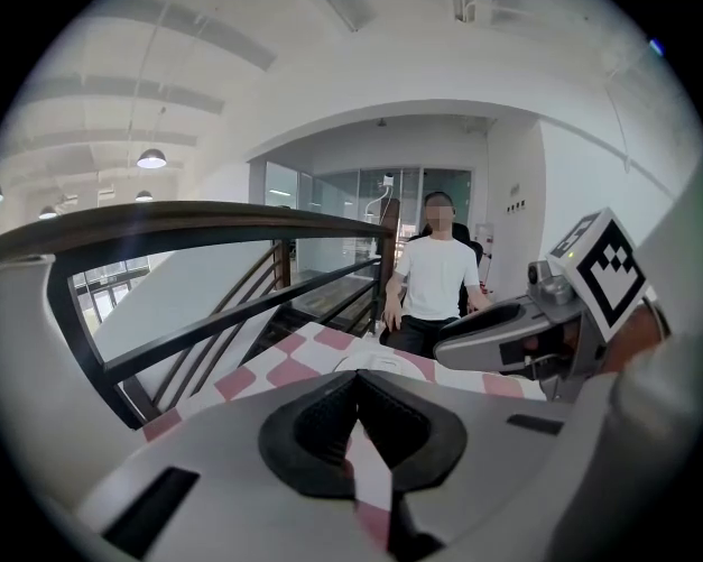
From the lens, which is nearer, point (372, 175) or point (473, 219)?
point (473, 219)

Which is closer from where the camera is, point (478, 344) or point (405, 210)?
point (478, 344)

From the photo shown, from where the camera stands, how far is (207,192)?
9.492 ft

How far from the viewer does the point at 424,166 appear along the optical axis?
8.352 feet

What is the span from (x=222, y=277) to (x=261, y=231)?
64.28 inches

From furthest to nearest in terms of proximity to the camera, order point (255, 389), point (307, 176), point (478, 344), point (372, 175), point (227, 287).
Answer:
point (307, 176) → point (372, 175) → point (227, 287) → point (255, 389) → point (478, 344)

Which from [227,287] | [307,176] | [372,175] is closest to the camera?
[227,287]

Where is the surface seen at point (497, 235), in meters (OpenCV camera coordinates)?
(1.973, -0.637, 1.839)

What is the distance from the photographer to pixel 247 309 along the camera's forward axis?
352 millimetres

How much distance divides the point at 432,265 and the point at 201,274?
6.354ft

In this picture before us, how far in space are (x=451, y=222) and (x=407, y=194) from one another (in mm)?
2457

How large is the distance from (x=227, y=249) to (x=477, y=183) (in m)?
3.66

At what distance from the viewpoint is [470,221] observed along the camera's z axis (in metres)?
2.42

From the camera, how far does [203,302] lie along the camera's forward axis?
1.35m

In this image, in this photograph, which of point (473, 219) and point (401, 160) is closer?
point (473, 219)

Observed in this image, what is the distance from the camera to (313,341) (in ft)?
1.15

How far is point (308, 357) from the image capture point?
30.2 cm

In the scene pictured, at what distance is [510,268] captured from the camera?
1529mm

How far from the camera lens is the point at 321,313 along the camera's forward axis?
208.1cm

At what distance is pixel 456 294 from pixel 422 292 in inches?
8.51

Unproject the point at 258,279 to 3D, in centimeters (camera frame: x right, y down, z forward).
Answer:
(-112.0, -1.7, 189.1)

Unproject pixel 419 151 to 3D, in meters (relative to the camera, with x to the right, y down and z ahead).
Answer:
(1.205, -2.300, 2.473)

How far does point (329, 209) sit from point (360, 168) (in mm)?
1149
